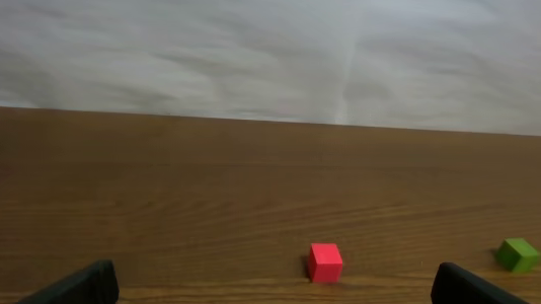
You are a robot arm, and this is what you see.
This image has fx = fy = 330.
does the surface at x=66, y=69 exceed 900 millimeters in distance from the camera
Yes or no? no
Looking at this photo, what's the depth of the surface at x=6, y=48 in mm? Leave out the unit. 542
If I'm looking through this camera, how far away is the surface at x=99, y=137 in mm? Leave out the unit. 530
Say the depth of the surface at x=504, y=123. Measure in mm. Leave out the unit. 758
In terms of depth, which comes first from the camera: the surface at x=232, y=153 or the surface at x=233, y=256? surface at x=233, y=256
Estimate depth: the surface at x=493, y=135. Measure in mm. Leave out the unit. 751
